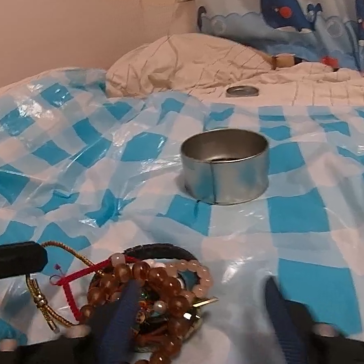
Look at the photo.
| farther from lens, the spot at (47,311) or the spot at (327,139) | the spot at (327,139) |
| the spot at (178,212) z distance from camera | 26.1 cm |
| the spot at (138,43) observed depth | 120.5 cm |
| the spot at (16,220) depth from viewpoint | 27.0 cm |
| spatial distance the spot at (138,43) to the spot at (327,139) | 120.6 cm |
